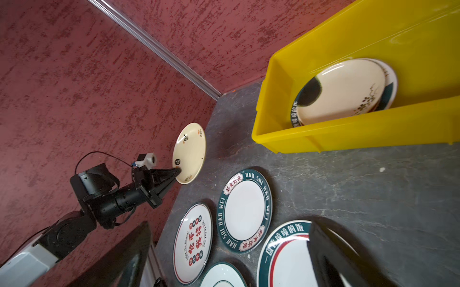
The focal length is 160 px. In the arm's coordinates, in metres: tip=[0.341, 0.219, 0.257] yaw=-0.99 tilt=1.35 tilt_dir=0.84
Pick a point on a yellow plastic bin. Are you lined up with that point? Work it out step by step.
Yellow plastic bin: pixel (406, 34)
Going straight down, the gripper lands at: (364, 275)
Offset right in the image: about 0.229 m
Offset up in the image: about 0.304 m
Image right, in the arm's axes = (cos(yaw), sin(yaw)) = (cos(-0.99), sin(-0.99)) = (0.549, -0.836)
Image up, in the arm's axes = (-sin(yaw), cos(yaw)) = (0.836, 0.549)
Move = offset right * image right + offset up * image up = 0.229 * (0.549, -0.836) + 0.304 * (0.836, 0.549) = (0.380, -0.025) m
Target = tip + move = (0.341, 0.219) + (0.380, -0.025) = (0.721, 0.194) m
Length of the move = sqrt(0.380^2 + (-0.025)^2) = 0.381 m
Lined up (within 0.02 m)? 0.381 >= 0.02, so no
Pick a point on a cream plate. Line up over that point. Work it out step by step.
Cream plate: pixel (189, 153)
Going straight down, the gripper lands at: (364, 275)
Offset right in the image: about -0.251 m
Offset up in the image: about 0.254 m
Image right, in the arm's axes = (cos(yaw), sin(yaw)) = (cos(-0.99), sin(-0.99)) = (0.549, -0.836)
Image up, in the arm's axes = (-sin(yaw), cos(yaw)) = (0.836, 0.549)
Move = offset right * image right + offset up * image up = -0.251 * (0.549, -0.836) + 0.254 * (0.836, 0.549) = (0.075, 0.349) m
Target = tip + move = (0.341, 0.219) + (0.075, 0.349) = (0.416, 0.568) m
Length of the move = sqrt(0.075^2 + 0.349^2) = 0.357 m
Lined up before moving (within 0.02 m)? 0.357 >= 0.02, so no
